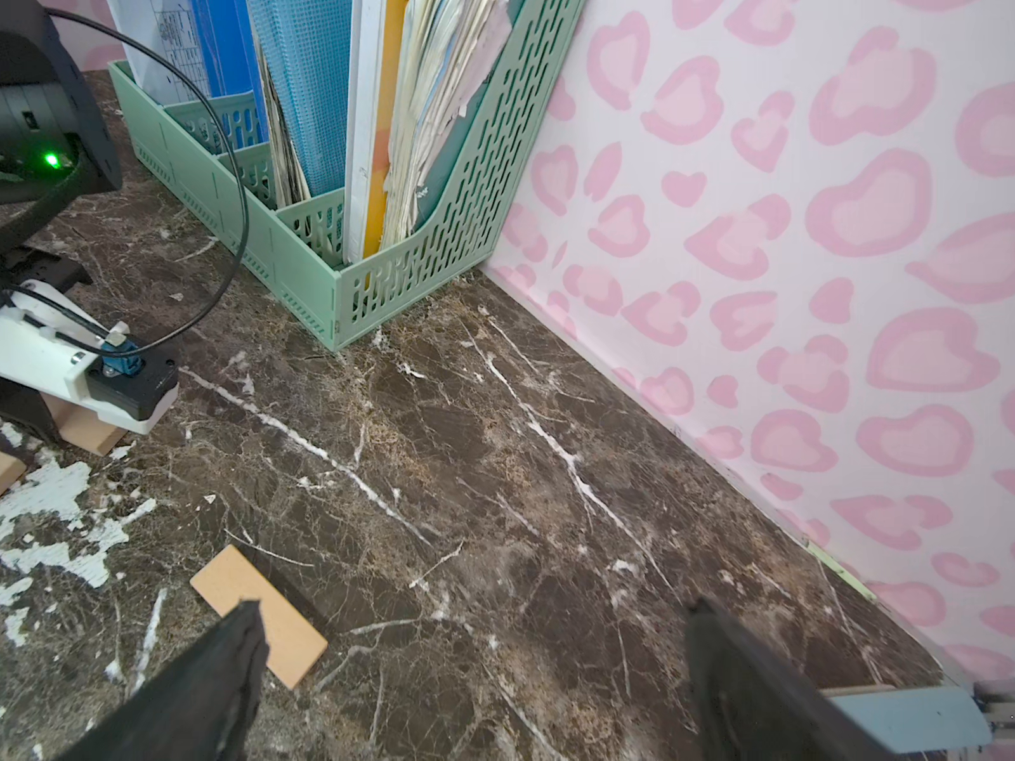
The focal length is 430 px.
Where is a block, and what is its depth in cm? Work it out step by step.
Pixel: (230, 582)
Endpoints: (208, 563), (310, 667)
Size in the image = sqrt((310 - 208)^2 + (667 - 563)^2) = 146 px
Real size: about 8.9 cm
Distance from the camera = focal length * real size / size in the image = 430 * 8.9 / 146 = 26.2 cm
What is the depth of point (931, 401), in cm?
34.8
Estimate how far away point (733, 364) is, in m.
0.433
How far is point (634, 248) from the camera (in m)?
0.441
